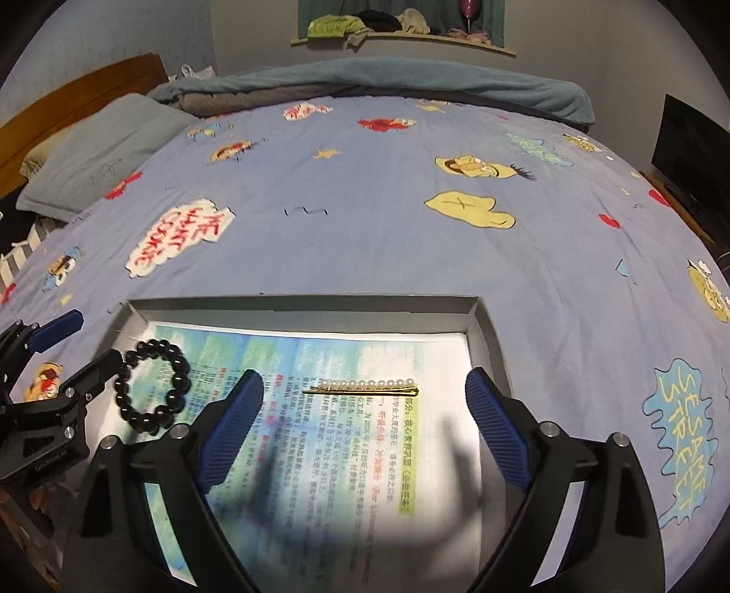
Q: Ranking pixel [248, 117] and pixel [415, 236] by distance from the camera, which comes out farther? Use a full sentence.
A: Out of pixel [248, 117] and pixel [415, 236], the one further from the camera is pixel [248, 117].
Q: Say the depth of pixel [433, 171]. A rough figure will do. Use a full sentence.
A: The camera sees pixel [433, 171] at a depth of 0.35 m.
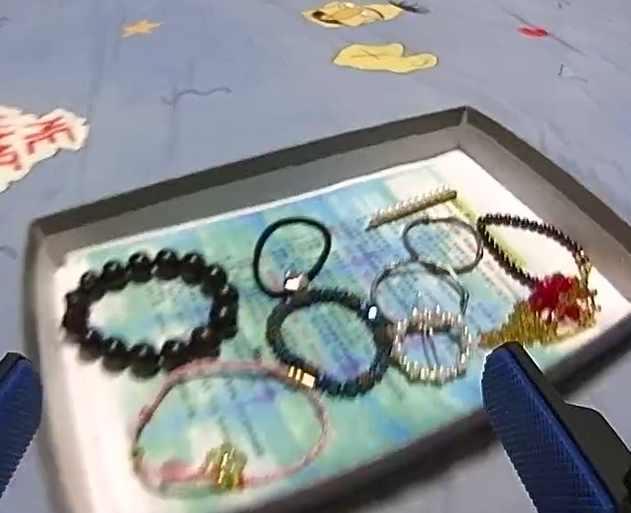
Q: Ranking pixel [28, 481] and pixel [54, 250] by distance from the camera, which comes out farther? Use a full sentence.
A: Out of pixel [28, 481] and pixel [54, 250], the one further from the camera is pixel [54, 250].
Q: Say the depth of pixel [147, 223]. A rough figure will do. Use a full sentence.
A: The camera sees pixel [147, 223] at a depth of 0.31 m.
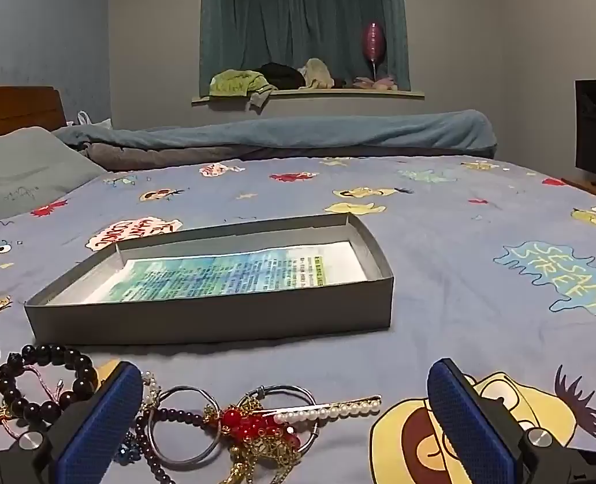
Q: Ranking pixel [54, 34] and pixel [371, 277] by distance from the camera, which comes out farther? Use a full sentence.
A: Out of pixel [54, 34] and pixel [371, 277], the one further from the camera is pixel [54, 34].
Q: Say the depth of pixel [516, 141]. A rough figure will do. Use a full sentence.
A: The camera sees pixel [516, 141] at a depth of 2.07 m.
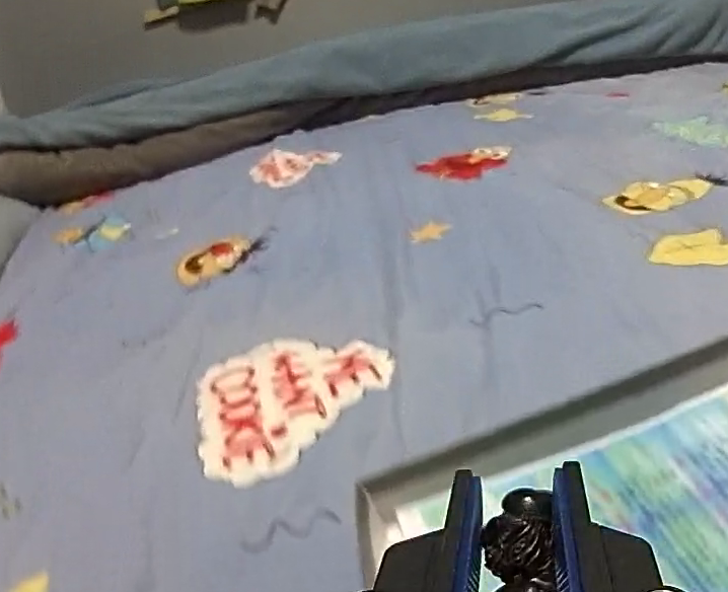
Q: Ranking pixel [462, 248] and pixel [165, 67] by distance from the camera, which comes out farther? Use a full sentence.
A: Out of pixel [462, 248] and pixel [165, 67], the one further from the camera is pixel [165, 67].
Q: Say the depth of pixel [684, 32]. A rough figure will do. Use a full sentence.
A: The camera sees pixel [684, 32] at a depth of 1.10 m.
